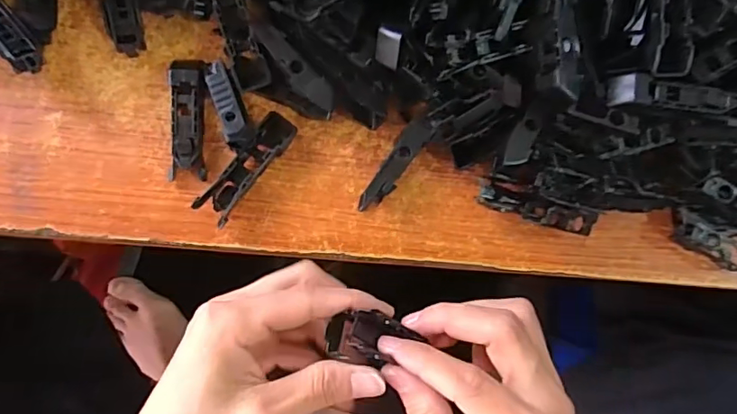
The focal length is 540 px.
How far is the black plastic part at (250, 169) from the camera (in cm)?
29.5
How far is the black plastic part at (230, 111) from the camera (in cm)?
29.3
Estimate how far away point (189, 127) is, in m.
0.287
